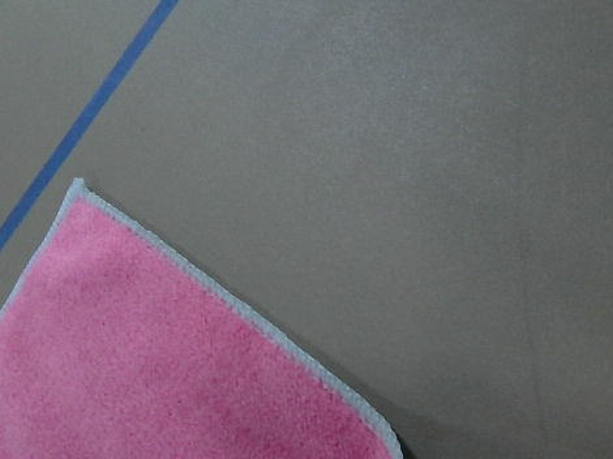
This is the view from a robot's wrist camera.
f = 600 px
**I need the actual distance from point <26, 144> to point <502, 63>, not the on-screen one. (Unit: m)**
Point <26, 144> and point <502, 63> sit about 0.241 meters from each other.

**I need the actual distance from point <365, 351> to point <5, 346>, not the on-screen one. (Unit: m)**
Point <365, 351> and point <5, 346> sit about 0.179 meters from each other.

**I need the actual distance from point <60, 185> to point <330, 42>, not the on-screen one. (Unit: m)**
Point <60, 185> and point <330, 42> sit about 0.151 meters from each other.

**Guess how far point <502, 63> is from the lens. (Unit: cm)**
Seen from the camera, point <502, 63> lies at a depth of 21.2 centimeters.

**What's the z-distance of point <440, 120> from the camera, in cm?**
Point <440, 120> has a depth from the camera of 21.7 centimeters.

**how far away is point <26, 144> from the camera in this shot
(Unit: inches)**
The distance between the lens and point <26, 144> is 12.6 inches.

